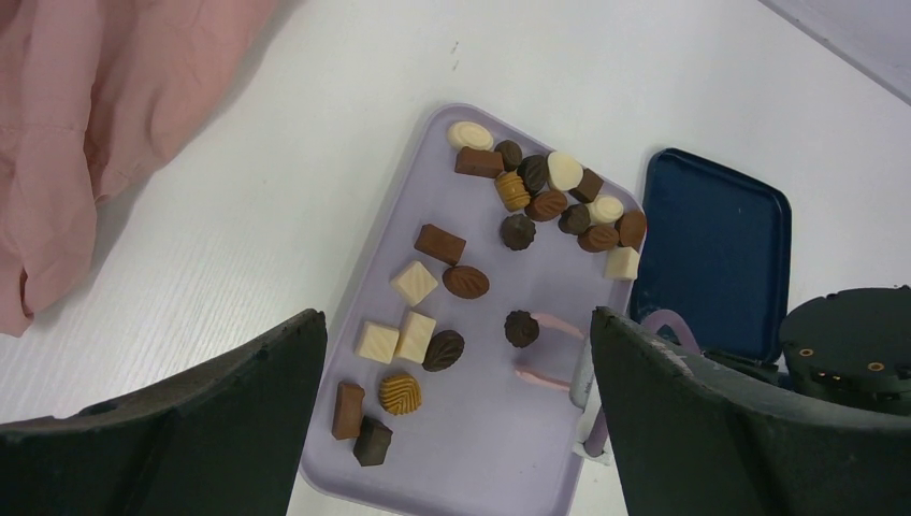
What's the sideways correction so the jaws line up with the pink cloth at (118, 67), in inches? 8.0 inches to the left.
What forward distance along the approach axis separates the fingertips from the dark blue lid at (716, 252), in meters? 0.216 meters.
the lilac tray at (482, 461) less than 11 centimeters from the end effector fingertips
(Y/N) N.
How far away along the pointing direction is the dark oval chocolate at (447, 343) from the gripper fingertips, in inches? 3.6 inches.
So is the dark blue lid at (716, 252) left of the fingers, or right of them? Right.
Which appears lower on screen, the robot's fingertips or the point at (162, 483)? The point at (162, 483).
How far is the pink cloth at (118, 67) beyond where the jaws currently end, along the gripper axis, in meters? 0.184 meters.
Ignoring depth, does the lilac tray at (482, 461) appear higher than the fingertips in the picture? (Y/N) N.
